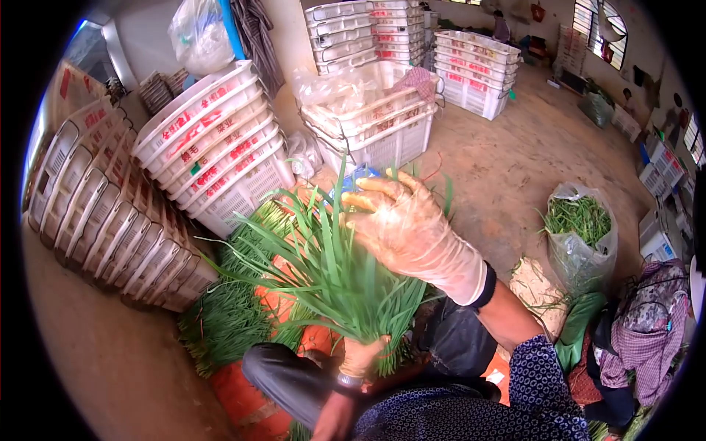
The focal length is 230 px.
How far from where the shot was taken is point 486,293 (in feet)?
0.807

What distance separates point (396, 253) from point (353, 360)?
0.315 metres

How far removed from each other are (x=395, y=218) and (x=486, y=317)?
19.3 centimetres

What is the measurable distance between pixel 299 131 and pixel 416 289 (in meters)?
1.186

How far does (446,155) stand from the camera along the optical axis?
4.445 feet

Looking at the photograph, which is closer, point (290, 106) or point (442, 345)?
point (442, 345)

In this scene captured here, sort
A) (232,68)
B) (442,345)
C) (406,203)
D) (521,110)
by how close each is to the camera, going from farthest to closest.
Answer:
(521,110), (232,68), (442,345), (406,203)

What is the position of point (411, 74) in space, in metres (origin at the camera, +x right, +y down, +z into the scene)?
(0.235, -0.778, 1.007)

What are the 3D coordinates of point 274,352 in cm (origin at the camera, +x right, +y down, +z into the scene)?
(-23.3, 33.1, 46.1)

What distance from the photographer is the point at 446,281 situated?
24.8 centimetres

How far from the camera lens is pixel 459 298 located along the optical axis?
24.7 centimetres

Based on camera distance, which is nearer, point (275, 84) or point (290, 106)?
point (275, 84)

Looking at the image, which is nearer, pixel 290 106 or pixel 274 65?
pixel 274 65

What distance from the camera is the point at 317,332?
85.4 centimetres

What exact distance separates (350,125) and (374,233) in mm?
739

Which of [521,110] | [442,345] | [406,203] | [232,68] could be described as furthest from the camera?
[521,110]

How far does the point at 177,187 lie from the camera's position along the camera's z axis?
2.364ft

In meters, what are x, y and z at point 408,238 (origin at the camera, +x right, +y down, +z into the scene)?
(0.043, 0.019, 0.236)

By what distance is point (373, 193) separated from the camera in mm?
257

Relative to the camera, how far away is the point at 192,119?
0.634 m

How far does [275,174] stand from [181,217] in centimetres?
55.4

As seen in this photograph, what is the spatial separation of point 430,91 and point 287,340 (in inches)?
49.49

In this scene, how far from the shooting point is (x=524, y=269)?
0.913 meters
